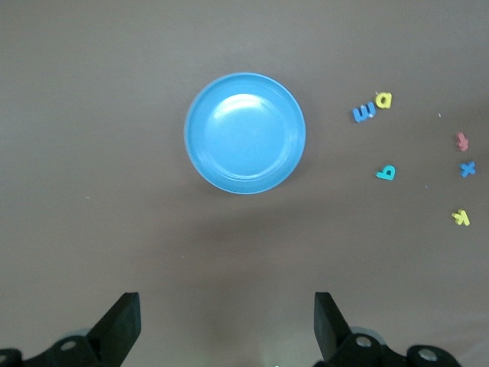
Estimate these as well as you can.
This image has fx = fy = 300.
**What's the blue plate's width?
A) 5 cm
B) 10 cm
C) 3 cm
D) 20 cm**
D)

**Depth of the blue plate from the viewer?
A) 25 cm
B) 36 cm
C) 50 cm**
C)

